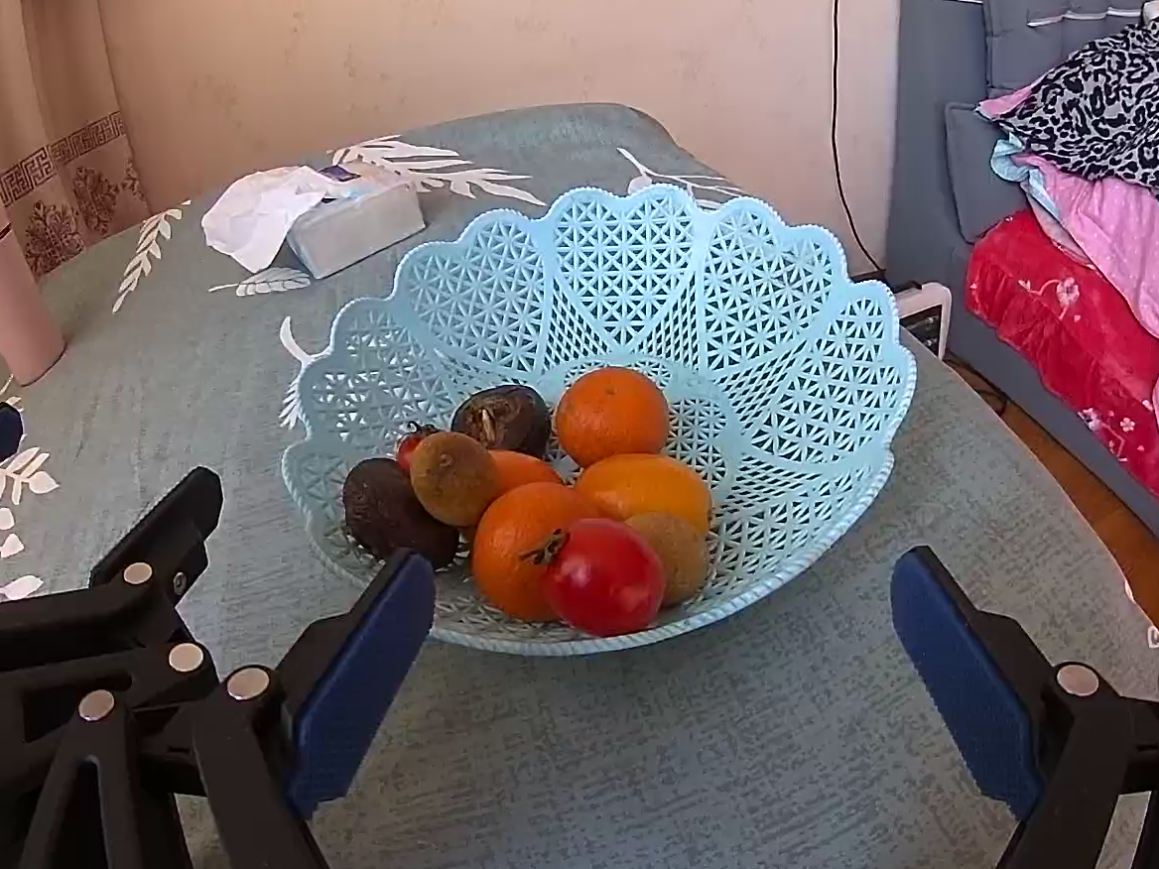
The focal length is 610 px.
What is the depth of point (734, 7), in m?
1.097
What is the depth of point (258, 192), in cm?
36.4
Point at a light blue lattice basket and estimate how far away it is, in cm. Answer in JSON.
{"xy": [782, 368], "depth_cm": 24.2}
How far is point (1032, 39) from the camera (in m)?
1.055
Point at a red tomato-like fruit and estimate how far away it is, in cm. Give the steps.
Location: (605, 573)
Edge pixels: (548, 564), (664, 592)
Span in pixels = √((664 − 548)² + (592 − 564)²) = 119 px
True span ≈ 2.7 cm
Distance from the camera = focal length × true span ÷ span in pixels = 610 × 2.7 ÷ 119 = 13.8 cm
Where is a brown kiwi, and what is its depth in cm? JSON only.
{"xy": [451, 471], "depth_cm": 16.2}
